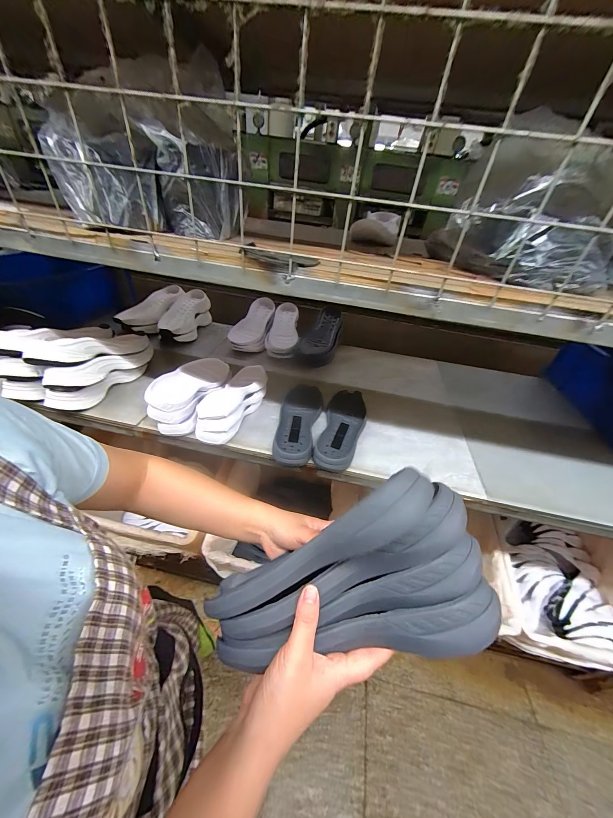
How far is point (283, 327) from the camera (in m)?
1.006
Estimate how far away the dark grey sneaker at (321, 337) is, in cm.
100.6
